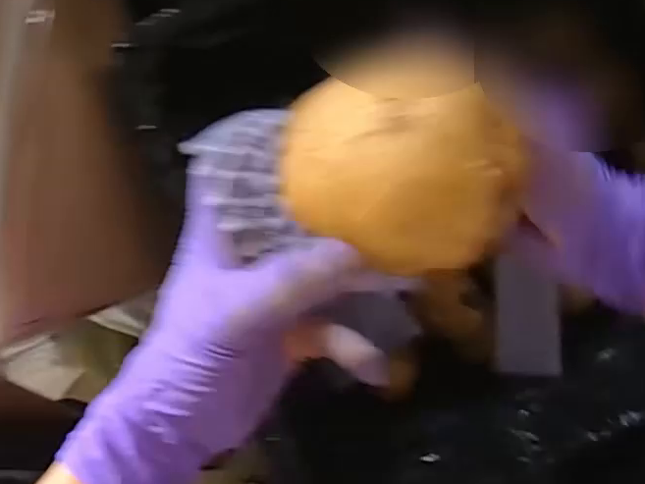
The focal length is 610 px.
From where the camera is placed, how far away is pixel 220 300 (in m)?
0.210

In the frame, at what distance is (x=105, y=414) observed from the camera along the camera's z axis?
0.729ft

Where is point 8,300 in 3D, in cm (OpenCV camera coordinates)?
(-16.0, 2.8, 27.8)

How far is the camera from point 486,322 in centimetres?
49.3

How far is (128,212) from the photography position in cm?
34.3

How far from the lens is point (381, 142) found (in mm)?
196

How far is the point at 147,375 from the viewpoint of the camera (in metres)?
0.222

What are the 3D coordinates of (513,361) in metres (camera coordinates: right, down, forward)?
(0.158, 0.090, 0.467)

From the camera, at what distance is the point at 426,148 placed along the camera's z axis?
19.2cm

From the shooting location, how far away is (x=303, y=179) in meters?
0.218

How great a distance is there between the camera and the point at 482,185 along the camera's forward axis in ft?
0.653

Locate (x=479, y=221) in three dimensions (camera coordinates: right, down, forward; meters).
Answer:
(0.055, -0.008, 0.205)

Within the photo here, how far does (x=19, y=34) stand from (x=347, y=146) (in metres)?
0.216
